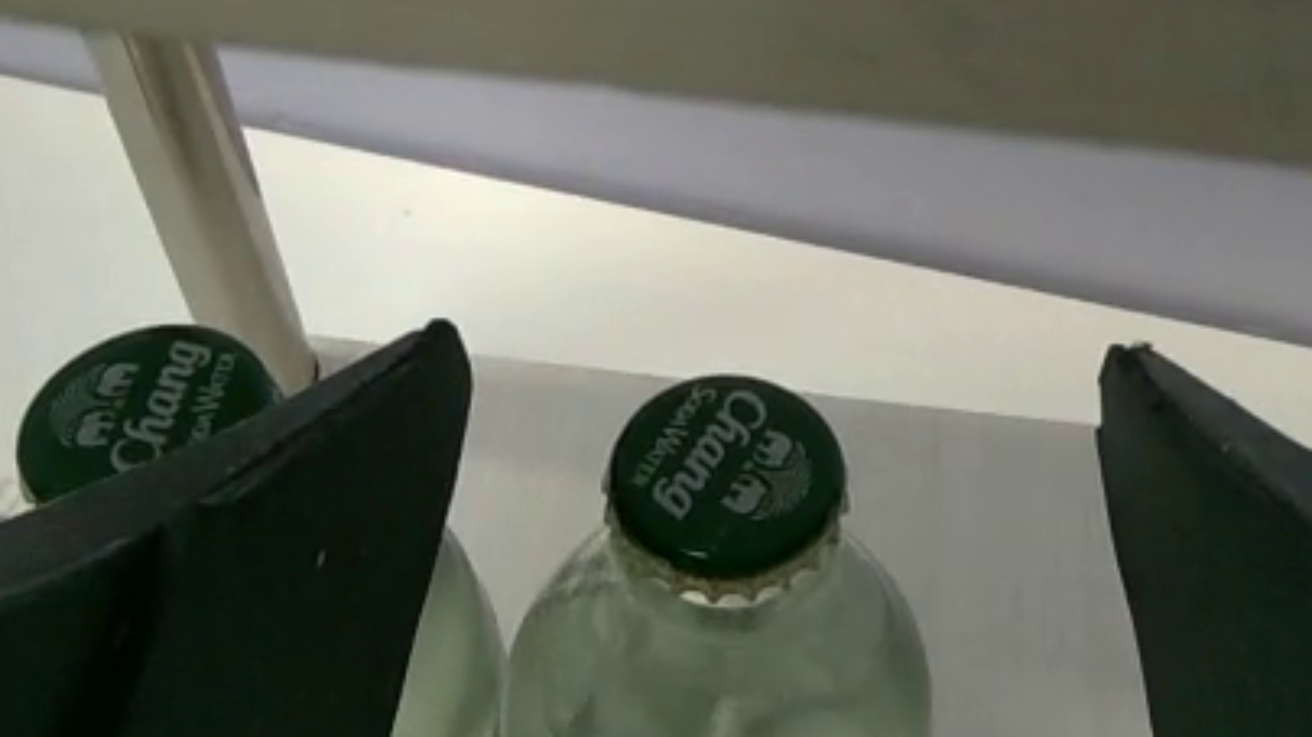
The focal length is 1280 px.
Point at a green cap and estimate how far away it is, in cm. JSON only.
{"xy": [144, 394], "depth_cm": 14.2}
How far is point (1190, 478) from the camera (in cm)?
11.3
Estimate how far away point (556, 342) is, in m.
0.443
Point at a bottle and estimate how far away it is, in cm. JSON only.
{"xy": [716, 696], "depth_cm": 16.5}
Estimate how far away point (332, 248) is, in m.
0.465
